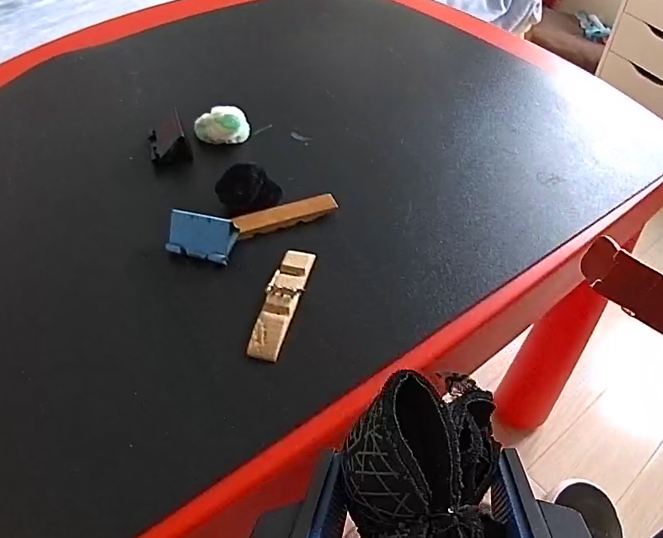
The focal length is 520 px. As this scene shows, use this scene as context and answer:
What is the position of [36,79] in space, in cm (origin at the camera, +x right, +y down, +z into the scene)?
(-27.7, -18.1, 40.2)

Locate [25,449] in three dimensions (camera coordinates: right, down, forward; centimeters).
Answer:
(-12.6, 6.5, 17.4)

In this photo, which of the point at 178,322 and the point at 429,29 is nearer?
the point at 178,322

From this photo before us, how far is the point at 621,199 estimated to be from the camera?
29.0 centimetres

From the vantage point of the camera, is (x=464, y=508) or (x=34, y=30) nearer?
(x=464, y=508)

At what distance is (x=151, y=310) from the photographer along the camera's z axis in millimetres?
222

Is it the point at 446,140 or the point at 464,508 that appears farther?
the point at 446,140

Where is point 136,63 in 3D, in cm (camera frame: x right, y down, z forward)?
(-17.3, -18.0, 40.6)

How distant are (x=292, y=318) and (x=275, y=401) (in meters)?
0.040

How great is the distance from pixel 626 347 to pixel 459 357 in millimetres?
725

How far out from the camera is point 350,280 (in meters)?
0.234

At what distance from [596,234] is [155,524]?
261mm

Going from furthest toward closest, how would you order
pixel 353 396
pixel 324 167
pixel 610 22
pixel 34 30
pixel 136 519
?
pixel 610 22
pixel 34 30
pixel 324 167
pixel 353 396
pixel 136 519

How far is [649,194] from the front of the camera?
0.304m

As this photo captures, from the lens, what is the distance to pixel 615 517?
0.531 metres

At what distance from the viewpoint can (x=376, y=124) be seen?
0.330 m

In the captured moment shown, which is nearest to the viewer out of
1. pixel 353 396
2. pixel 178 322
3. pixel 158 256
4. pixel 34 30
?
pixel 353 396

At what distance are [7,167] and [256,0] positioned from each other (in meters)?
0.341

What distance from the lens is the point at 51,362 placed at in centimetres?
20.2

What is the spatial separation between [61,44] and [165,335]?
16.93 inches

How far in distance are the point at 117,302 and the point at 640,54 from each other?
161.8 centimetres

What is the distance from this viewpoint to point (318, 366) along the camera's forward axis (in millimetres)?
203

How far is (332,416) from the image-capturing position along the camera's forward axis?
18.7 cm
